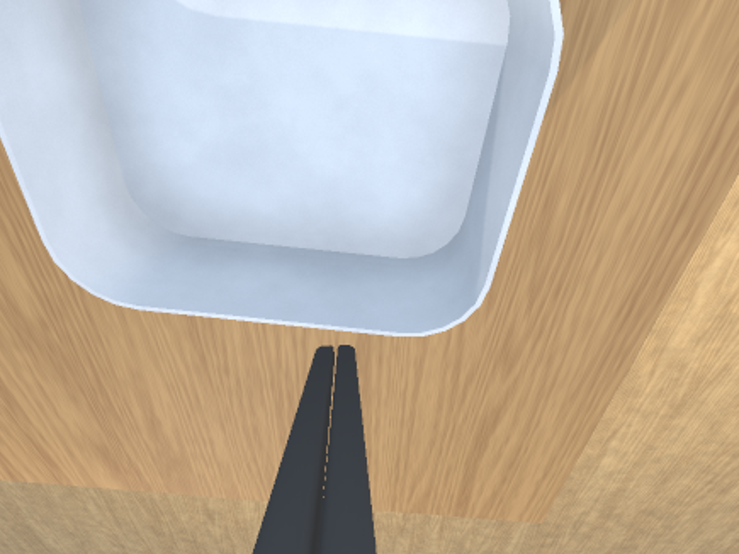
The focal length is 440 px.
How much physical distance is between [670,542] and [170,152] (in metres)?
2.840

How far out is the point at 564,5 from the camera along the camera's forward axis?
202mm

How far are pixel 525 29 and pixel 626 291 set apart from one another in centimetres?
19.5

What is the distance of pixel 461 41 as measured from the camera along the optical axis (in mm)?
210

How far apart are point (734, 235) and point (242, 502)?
2252 mm

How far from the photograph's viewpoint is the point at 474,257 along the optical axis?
231 millimetres

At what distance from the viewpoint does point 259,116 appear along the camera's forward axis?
23.6 cm

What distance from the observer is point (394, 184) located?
256 mm

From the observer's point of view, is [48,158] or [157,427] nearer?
[48,158]

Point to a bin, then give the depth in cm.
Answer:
[265,118], 23.7 cm

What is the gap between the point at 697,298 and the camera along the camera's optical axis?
130.1 centimetres

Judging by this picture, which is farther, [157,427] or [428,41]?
[157,427]

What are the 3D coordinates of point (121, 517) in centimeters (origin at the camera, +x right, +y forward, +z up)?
(-132.5, 233.7, -128.1)

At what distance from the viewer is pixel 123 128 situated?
244mm

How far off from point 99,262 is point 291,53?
150mm

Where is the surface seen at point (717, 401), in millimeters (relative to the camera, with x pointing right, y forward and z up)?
(1230, 1559, -439)

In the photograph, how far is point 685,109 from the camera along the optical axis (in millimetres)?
226
